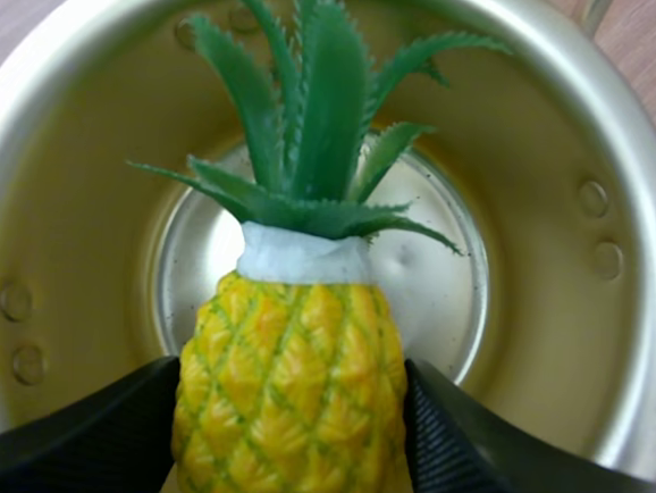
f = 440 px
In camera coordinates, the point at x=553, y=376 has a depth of 11.4 cm.
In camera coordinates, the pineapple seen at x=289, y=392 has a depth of 8.3 cm.
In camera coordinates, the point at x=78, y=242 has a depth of 12.1 cm.
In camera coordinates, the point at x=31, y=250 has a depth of 10.7 cm.
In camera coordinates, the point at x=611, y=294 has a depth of 10.2 cm.
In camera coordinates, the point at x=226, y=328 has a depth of 9.1 cm.
